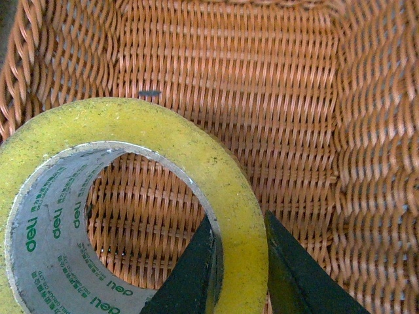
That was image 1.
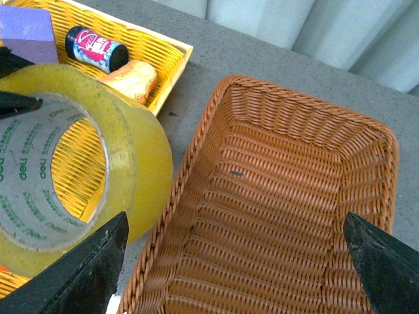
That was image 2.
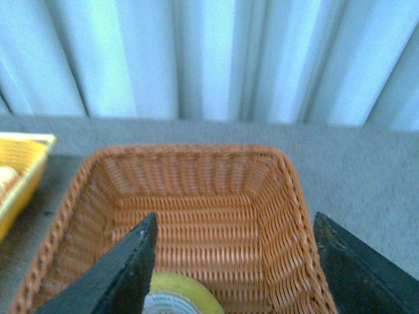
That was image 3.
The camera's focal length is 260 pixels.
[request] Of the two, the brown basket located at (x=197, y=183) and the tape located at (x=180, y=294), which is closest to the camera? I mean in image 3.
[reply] The tape
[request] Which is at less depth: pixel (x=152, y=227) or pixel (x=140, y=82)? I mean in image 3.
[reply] Pixel (x=152, y=227)
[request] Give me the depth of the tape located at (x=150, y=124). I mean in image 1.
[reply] Around 8.5 cm
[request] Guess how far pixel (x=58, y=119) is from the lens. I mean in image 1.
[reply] Around 8.4 cm
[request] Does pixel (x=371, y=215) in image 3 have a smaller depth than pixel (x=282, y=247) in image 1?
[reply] No
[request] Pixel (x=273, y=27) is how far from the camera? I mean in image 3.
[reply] Around 38.5 cm
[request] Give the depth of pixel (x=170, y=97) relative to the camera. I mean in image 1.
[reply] Around 19.0 cm
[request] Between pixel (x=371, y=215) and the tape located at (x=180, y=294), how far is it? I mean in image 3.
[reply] Around 26.3 cm
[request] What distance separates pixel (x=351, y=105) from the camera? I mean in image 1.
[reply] Around 18.0 cm
